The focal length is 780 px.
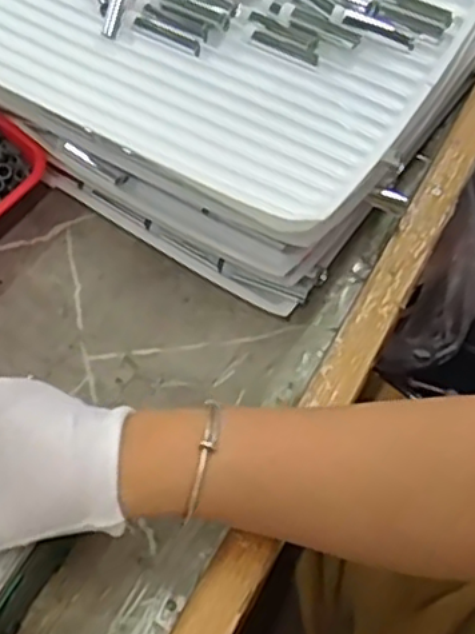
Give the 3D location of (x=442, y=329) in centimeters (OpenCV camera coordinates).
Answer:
(23.1, 1.2, 89.5)

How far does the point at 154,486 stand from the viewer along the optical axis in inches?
15.14

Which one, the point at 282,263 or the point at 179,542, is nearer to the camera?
the point at 179,542

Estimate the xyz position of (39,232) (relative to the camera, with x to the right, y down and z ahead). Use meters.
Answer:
(-0.150, -0.064, 0.577)

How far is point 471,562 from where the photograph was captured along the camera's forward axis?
1.268 ft

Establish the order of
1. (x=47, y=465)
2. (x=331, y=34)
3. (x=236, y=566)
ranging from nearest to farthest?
(x=47, y=465), (x=236, y=566), (x=331, y=34)

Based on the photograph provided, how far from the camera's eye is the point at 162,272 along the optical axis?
0.555 m

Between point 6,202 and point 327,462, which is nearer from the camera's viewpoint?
point 327,462

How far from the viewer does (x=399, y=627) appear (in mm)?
517

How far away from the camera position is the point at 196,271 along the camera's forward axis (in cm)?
55.9

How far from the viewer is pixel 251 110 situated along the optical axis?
1.696 ft

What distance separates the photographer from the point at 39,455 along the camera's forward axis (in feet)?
1.217

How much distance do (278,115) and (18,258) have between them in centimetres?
21.7

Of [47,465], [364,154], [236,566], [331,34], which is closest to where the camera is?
[47,465]

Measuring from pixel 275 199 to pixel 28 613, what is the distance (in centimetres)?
27.3

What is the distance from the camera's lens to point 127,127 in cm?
48.9

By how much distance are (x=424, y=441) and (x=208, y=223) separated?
8.69 inches

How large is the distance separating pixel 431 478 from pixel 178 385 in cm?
19.1

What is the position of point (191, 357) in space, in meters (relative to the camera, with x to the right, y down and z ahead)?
(-0.031, 0.026, 0.525)

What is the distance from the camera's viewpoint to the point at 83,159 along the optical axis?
0.567m

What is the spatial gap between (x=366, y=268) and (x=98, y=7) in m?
0.283

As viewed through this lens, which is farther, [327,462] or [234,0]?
[234,0]

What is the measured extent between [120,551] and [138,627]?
43mm
